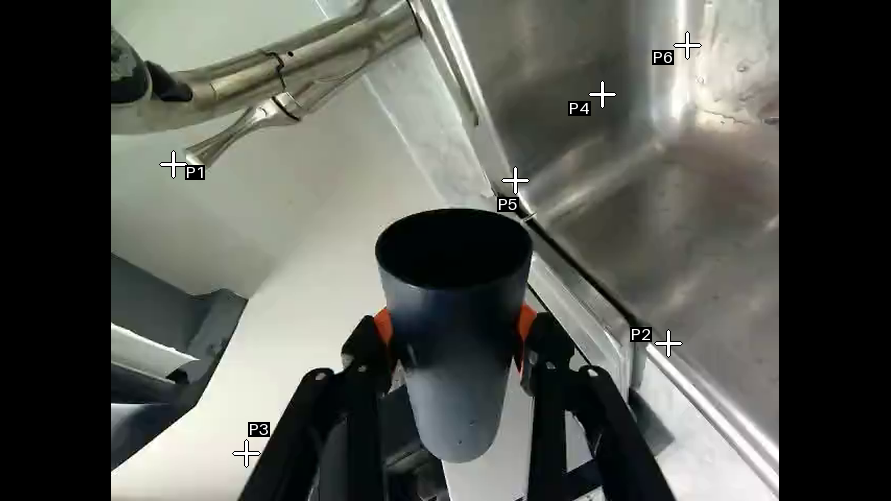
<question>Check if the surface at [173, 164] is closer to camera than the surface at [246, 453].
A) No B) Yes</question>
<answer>B</answer>
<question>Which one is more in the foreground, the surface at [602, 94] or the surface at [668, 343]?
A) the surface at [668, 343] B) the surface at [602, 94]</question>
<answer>A</answer>
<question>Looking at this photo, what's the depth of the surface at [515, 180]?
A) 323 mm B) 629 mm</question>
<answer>A</answer>
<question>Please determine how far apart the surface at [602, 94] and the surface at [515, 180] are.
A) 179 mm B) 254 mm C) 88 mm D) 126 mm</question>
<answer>D</answer>
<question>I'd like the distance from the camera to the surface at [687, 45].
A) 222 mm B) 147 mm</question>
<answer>A</answer>
